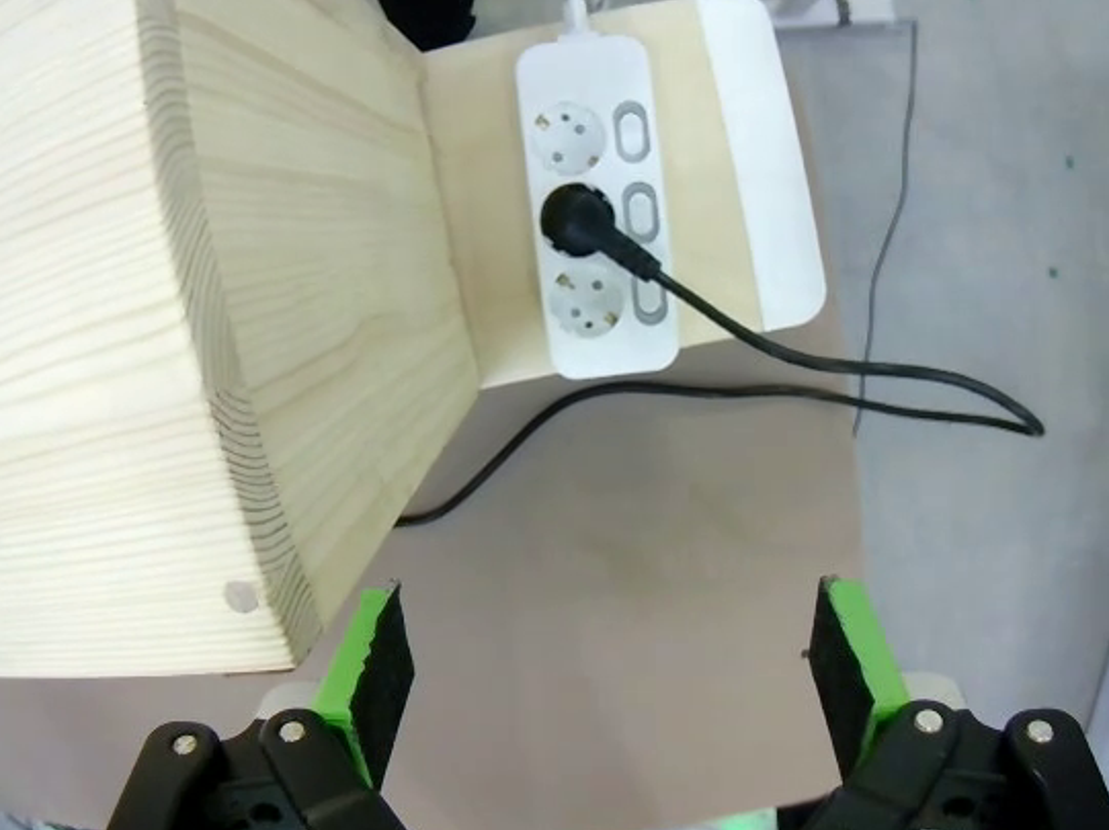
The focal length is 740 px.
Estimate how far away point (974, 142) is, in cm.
133.9
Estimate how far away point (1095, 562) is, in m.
1.550
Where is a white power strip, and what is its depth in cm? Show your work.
Position in the image: (583, 85)
Edge pixels: (528, 169), (660, 154)
Size in pixels = √((660 - 528)² + (169 - 154)²) = 133 px
Physical size ≈ 6.8 cm
Distance from the camera = focal length × physical size / size in pixels = 740 × 6.8 / 133 = 37.8 cm
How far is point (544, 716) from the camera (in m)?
0.539
